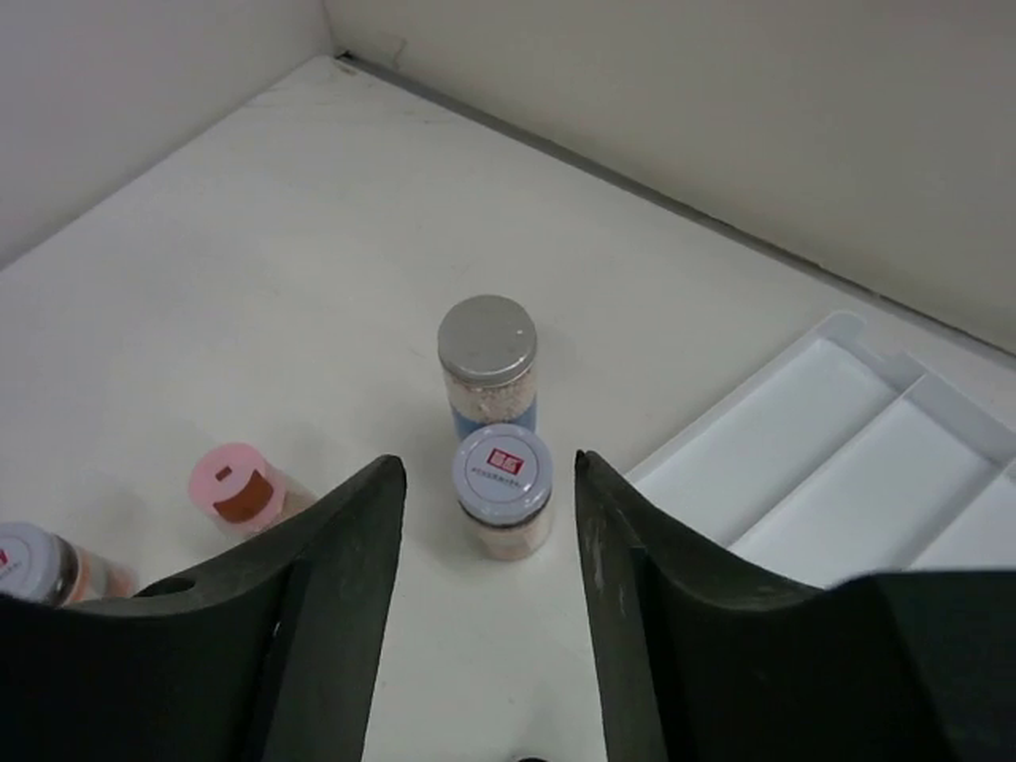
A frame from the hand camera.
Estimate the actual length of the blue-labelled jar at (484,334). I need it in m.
0.079 m
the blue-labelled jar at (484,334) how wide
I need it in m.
0.051 m
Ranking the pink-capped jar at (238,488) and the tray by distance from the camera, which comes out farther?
The tray
